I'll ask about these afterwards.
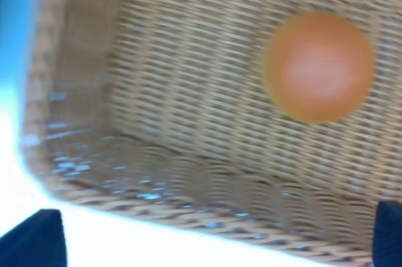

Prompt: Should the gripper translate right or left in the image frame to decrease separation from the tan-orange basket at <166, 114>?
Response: left

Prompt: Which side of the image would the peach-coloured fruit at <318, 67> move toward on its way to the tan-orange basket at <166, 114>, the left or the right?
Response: left

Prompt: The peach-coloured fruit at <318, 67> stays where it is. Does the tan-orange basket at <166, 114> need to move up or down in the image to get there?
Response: up

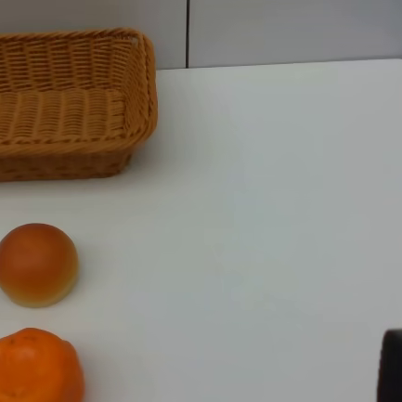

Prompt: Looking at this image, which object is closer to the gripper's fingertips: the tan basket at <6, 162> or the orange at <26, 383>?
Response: the orange

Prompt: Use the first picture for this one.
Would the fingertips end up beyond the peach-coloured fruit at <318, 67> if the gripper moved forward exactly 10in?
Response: yes

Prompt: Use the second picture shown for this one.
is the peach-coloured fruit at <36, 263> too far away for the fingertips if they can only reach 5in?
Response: yes

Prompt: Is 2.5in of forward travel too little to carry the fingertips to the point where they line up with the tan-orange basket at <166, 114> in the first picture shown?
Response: yes

